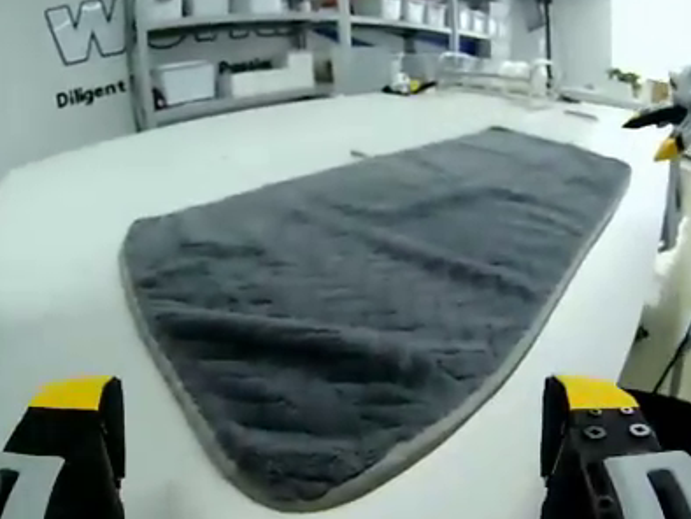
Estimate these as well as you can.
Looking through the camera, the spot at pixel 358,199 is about 15 in away.
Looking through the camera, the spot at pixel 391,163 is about 19 in away.
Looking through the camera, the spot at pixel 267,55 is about 107 in away.
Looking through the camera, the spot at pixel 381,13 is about 106 in away.
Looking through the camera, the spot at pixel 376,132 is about 27 in away.
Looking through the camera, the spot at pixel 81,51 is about 69 in away.
